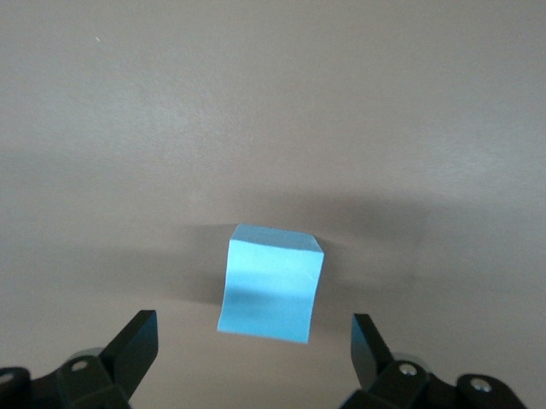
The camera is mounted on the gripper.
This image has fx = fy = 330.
left/right + up/down from the gripper axis to the blue block
[cm] Count right and down as positive. -> [+0.9, -2.2]
How much further along its pointing direction must the tool tip go to reach the level of the blue block? [cm] -> 5.2
